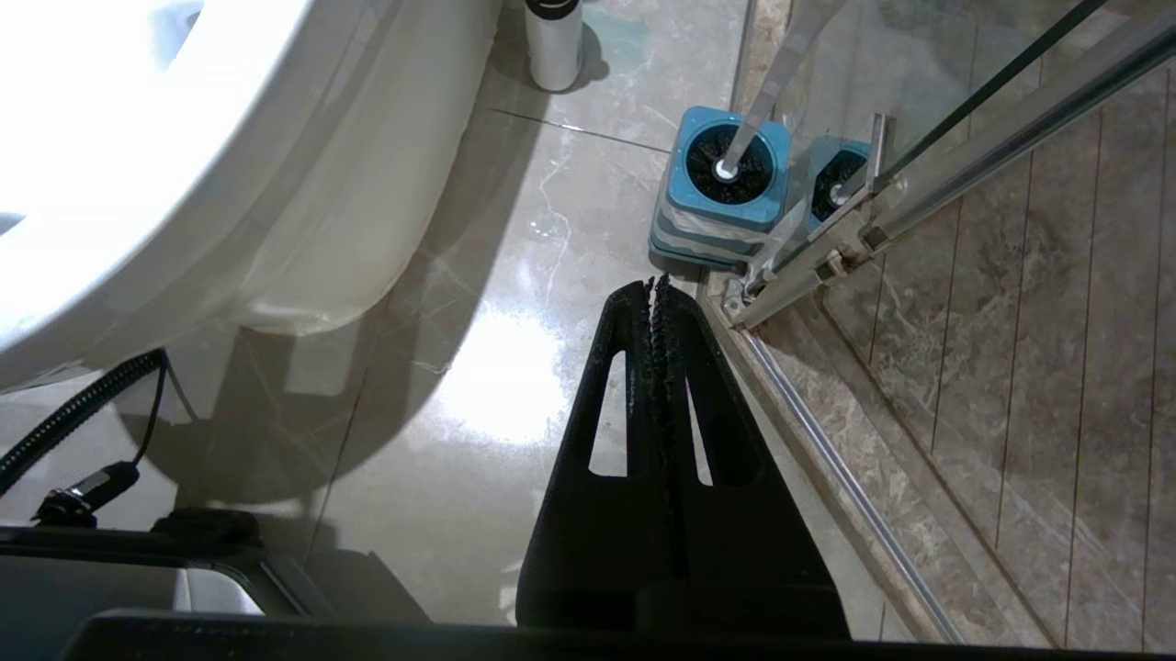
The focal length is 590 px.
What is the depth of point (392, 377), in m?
0.648
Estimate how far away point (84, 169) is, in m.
0.255
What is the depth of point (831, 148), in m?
0.420
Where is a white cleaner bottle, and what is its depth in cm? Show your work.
Location: (553, 61)
Edges: (528, 45), (581, 45)
Span in pixels = 581 - 528 = 53 px
Physical span ≈ 5.8 cm
Depth = focal length × physical span / span in pixels = 590 × 5.8 / 53 = 64.6 cm
